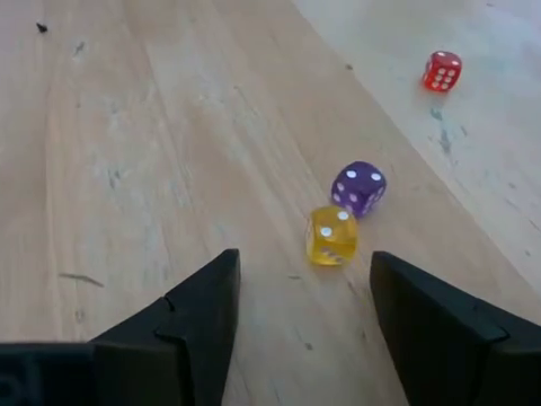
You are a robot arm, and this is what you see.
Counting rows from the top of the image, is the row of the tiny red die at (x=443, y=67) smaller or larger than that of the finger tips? Smaller
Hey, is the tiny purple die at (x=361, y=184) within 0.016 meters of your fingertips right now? No
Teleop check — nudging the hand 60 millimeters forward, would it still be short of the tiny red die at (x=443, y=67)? Yes
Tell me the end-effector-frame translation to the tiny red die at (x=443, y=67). 3 inches to the right, then 2 inches up, then 3 inches forward
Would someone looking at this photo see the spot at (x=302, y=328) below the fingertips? Yes
